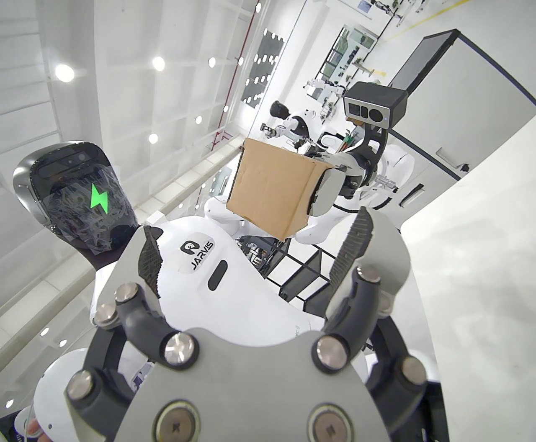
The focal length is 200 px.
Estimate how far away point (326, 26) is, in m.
5.33
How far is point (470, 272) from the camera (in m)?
0.41
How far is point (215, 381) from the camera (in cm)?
5.2
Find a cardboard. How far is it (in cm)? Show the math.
Position in the image: (276, 181)
Edges: (263, 230), (289, 151)
Span in pixels = √((289 − 263)² + (230 − 151)²) = 83 px
Actual span ≈ 7.8 cm
Depth = focal length × actual span / span in pixels = 200 × 7.8 / 83 = 18.8 cm
